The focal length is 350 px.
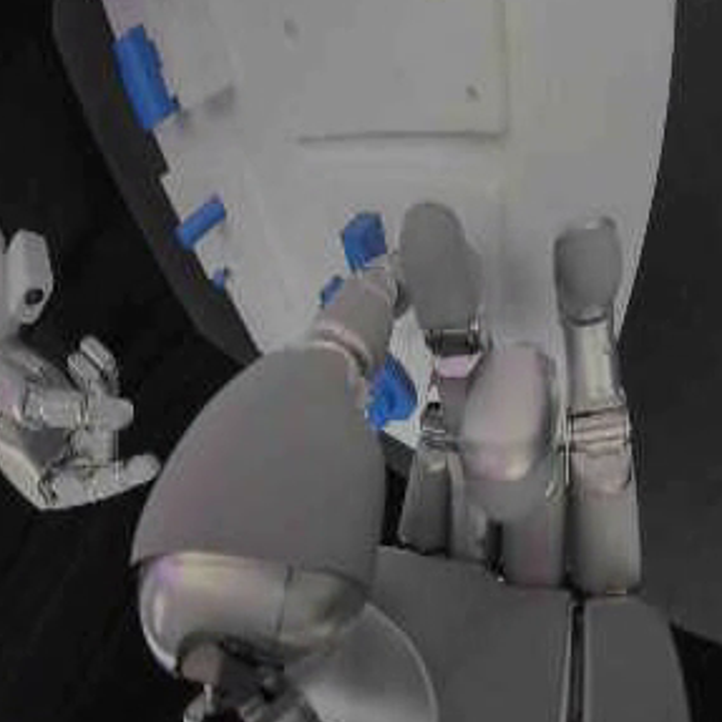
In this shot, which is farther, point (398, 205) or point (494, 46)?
point (398, 205)

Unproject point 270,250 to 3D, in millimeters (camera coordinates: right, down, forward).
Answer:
(-69, -67, 250)

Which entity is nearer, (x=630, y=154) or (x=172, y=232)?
(x=630, y=154)

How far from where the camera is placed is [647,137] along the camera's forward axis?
6.8 cm

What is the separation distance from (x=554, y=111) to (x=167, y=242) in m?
0.54

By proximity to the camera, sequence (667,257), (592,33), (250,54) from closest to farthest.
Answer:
(592,33), (667,257), (250,54)

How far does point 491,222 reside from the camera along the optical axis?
0.12m

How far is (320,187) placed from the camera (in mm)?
173

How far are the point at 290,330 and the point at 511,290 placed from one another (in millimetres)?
226

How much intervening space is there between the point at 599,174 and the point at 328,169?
12.4 cm

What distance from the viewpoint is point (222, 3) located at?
0.446 feet

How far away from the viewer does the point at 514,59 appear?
0.08 m

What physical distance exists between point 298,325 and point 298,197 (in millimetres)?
123

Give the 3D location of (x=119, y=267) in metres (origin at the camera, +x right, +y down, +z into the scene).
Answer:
(-0.813, -0.244, 0.973)

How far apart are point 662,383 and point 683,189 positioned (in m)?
0.08

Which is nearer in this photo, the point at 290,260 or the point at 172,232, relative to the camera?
the point at 290,260

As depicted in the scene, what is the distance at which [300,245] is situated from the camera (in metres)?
0.22

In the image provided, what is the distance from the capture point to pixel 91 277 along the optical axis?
2.976ft

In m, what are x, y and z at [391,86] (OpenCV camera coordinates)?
(0.010, -0.079, 0.107)

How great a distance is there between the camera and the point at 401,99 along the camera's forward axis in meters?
0.11

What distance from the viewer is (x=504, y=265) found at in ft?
0.42

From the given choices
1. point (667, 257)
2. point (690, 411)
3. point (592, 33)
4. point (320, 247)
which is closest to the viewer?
point (592, 33)

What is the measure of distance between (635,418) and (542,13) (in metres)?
0.15
